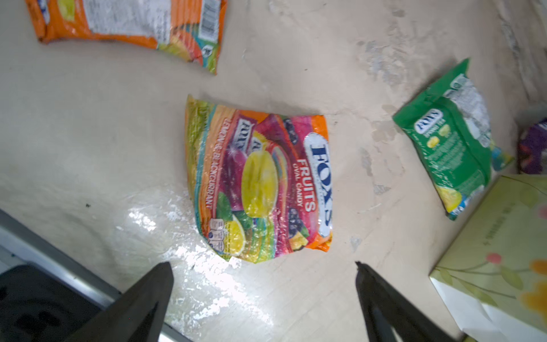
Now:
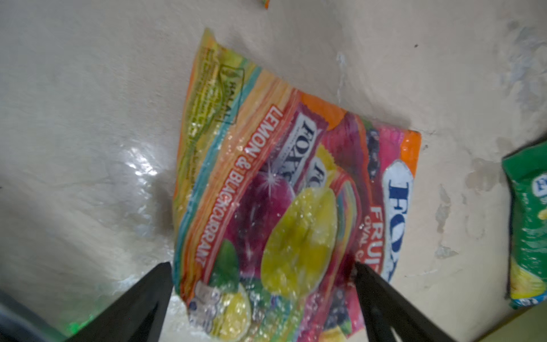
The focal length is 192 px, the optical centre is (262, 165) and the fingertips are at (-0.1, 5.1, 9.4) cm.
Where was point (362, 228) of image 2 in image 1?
[293, 170]
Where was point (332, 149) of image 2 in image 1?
[262, 132]
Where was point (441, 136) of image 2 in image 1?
[343, 114]
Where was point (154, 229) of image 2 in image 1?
[179, 213]
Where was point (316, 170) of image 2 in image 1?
[255, 143]
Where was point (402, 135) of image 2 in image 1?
[310, 118]
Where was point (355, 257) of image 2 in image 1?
[296, 186]
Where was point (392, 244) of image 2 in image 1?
[321, 180]
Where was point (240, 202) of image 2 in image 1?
[222, 167]
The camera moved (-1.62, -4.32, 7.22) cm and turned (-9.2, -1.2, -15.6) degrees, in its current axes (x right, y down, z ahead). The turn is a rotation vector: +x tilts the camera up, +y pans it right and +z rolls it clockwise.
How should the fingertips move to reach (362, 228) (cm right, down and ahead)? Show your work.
Same point in image 1: (293, 170)
Lens distortion: small
With the camera's turn undone = (293, 170) rotated by (9.2, 1.2, 15.6) degrees = (299, 148)
Disparity in y = 148 - 228 = -80 px
Pixels from centre = 148 - 165 = -17 px
Depth = (focal length · move down - pixels from centre · move ahead) / disparity = (192 · (-4.32) - (-17) · 7.22) / (-80) = (-829.44 - (-122.74)) / (-80) = -706.7 / (-80) = 8.8 cm
Right of the camera ≈ 4.6 cm
Down from the camera ≈ 2.7 cm
Offset = (right, down, depth) - fingertips = (4.6, 2.7, 8.8) - (-0.1, 5.1, 9.4) = (4.7, -2.4, -0.6) cm
Between the fingers? no
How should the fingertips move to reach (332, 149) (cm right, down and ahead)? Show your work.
Same point in image 1: (262, 132)
Lens distortion: small
With the camera's turn undone = (262, 132) rotated by (9.2, 1.2, 15.6) degrees = (280, 101)
Disparity in x = 280 - 332 = -52 px
Pixels from centre = 280 - 262 = 18 px
Depth = (focal length · move right - pixels from centre · move ahead) / disparity = (192 · (-1.62) - 18 · 7.22) / (-52) = (-311.04 - 129.96) / (-52) = -441 / (-52) = 8.5 cm
Right of the camera = (x - centre x) · depth / focal length = (332 - 262) · 8.5 / 192 = 3.1 cm
Down from the camera = (y - centre y) · depth / focal length = (149 - 165) · 8.5 / 192 = -0.7 cm
Offset = (right, down, depth) - fingertips = (3.1, -0.7, 8.5) - (-0.1, 5.1, 9.4) = (3.2, -5.8, -0.9) cm
Between the fingers? no
